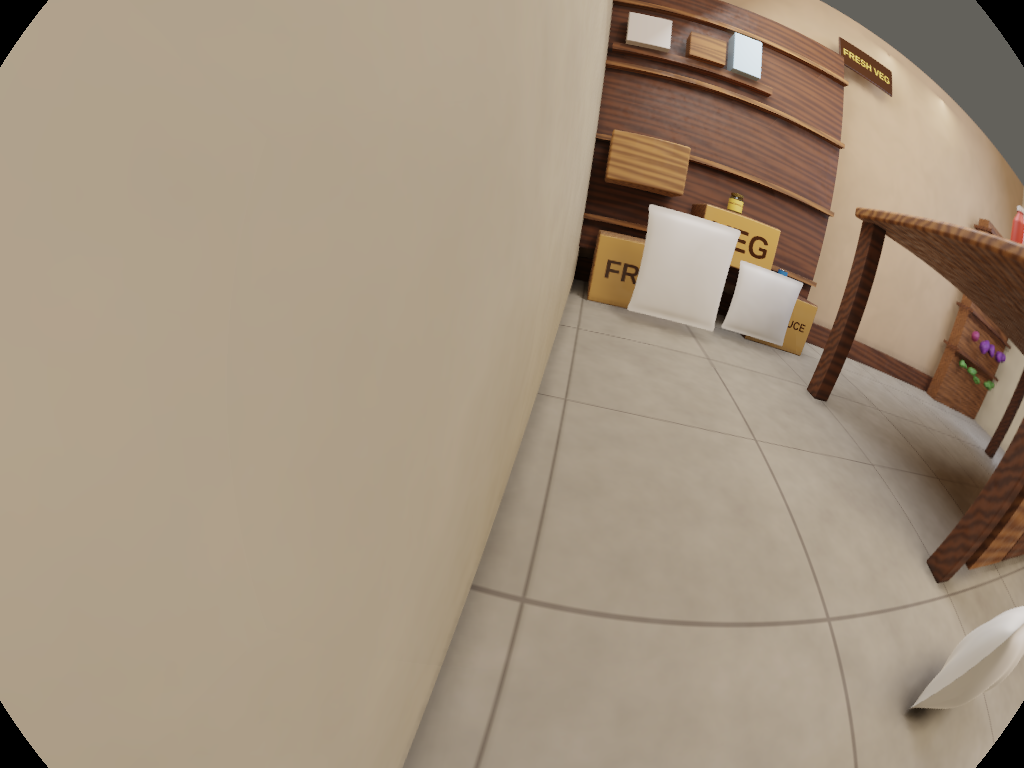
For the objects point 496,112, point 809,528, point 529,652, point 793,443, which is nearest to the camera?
point 496,112

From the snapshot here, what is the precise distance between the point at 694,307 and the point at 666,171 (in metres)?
0.73

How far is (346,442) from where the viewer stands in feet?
0.34

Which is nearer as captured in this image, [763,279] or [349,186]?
[349,186]

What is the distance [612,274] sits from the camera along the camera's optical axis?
182.2 centimetres

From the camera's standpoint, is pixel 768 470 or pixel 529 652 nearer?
pixel 529 652

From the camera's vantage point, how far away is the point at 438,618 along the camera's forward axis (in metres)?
0.29

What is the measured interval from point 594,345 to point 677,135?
148.9cm

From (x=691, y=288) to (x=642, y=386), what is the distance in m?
0.74

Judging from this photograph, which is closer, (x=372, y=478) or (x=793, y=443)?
(x=372, y=478)

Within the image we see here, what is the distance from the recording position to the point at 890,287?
5.635ft

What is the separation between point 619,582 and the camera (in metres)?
0.51

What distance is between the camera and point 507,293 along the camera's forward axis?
30.3 cm

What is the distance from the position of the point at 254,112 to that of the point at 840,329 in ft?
5.89

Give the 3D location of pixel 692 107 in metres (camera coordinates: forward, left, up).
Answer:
(1.512, -1.062, 1.627)

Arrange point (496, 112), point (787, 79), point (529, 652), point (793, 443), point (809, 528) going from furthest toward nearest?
point (787, 79) > point (793, 443) > point (809, 528) > point (529, 652) > point (496, 112)

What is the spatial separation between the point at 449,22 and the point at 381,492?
185 mm

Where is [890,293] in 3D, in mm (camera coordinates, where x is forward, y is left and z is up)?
(1737, -3103, 742)

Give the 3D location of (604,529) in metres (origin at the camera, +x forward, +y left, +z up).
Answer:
(0.605, -0.167, -0.263)

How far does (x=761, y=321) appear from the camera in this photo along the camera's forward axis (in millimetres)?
1600

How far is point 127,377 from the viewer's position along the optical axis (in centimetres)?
3.2

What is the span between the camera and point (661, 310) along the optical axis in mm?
1611

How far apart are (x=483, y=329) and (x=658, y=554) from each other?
0.54 metres
